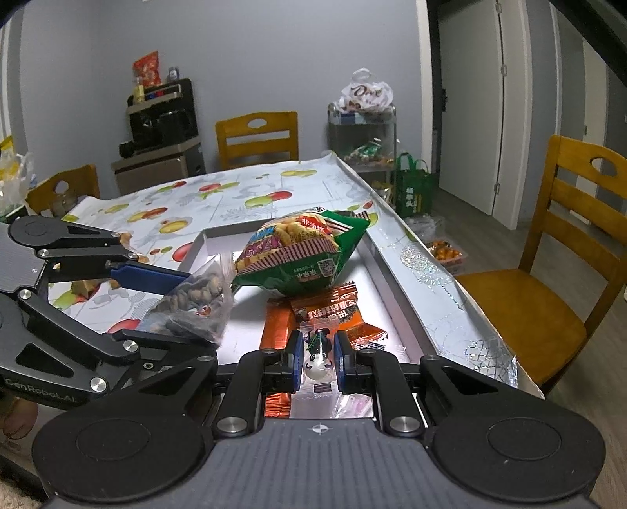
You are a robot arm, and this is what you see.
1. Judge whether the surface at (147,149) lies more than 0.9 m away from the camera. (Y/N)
Y.
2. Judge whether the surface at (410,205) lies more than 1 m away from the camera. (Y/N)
Y.
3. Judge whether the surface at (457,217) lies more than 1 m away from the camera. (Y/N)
Y.
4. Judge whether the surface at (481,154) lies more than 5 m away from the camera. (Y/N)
N.
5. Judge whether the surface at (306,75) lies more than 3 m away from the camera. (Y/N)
N.
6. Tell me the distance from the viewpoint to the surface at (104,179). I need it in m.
1.42
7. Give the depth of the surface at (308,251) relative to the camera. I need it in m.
0.21
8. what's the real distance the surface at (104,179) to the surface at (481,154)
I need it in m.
2.84
